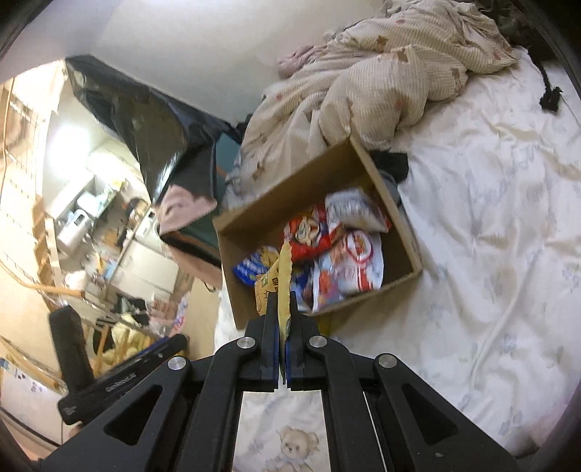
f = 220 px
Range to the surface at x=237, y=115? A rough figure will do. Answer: roughly 1.5 metres
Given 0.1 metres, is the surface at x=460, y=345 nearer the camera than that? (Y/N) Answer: N
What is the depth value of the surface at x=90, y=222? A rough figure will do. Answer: roughly 2.3 metres
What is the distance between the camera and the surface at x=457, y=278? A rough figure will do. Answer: roughly 0.2 metres
